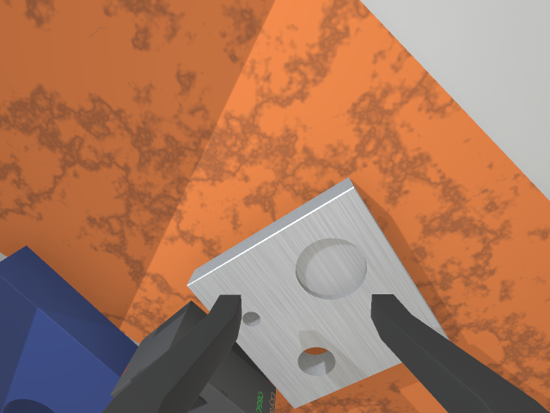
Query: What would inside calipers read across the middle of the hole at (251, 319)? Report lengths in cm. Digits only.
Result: 1.0
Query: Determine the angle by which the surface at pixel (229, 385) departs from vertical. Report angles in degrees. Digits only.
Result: 0
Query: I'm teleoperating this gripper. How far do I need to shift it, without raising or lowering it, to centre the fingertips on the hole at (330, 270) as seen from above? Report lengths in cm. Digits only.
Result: 1.4
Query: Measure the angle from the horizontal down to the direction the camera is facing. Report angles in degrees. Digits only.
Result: 69
